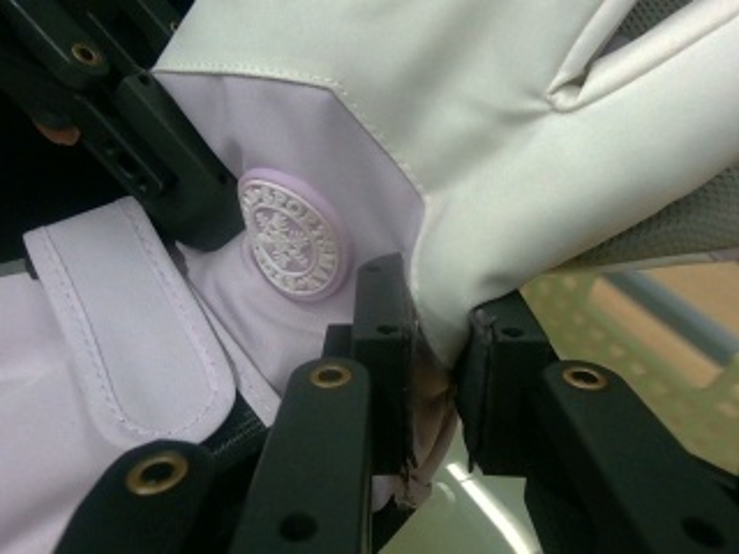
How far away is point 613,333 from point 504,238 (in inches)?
9.99

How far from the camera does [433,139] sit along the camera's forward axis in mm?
86

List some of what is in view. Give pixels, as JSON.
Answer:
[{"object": "round embossed badge", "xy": [289, 236]}]

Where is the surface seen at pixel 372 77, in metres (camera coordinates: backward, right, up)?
(-0.087, 0.001, 0.035)

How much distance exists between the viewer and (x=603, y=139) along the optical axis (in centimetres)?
7.1

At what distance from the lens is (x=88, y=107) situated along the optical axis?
0.373 feet

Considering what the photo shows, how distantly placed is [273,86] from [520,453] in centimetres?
7.7

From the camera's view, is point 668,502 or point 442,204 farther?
point 442,204

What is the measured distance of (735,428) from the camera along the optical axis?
0.243 m

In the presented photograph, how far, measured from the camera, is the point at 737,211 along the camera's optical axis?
84mm

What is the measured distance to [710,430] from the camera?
255 mm

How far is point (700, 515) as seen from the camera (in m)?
0.045

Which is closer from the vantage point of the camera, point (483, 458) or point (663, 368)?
point (483, 458)

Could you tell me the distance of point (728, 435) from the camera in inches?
9.72

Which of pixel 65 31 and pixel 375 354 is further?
pixel 65 31

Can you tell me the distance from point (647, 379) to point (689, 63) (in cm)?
25.9

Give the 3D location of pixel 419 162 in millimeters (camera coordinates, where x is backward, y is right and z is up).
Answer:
(-88, 9, 20)
